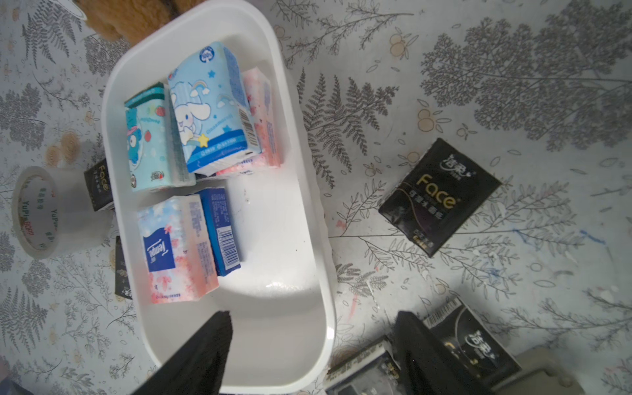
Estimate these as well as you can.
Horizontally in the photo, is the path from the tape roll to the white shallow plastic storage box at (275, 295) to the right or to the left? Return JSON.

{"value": "right"}

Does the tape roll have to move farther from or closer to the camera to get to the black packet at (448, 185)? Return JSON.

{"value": "closer"}

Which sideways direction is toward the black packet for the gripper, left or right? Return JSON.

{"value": "right"}

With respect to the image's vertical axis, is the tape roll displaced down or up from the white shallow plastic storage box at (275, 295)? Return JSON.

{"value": "up"}

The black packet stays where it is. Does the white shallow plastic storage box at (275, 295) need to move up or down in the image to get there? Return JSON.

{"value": "up"}

